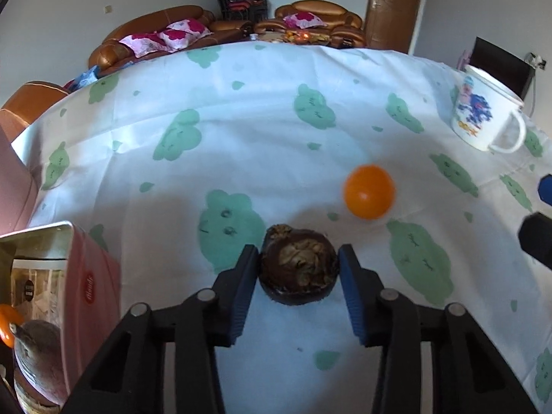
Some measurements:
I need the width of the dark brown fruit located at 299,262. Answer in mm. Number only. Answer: 39
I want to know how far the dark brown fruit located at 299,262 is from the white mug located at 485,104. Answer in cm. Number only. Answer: 29.0
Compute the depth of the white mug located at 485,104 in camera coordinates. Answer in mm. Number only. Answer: 204
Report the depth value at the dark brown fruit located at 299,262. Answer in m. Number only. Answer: 0.105
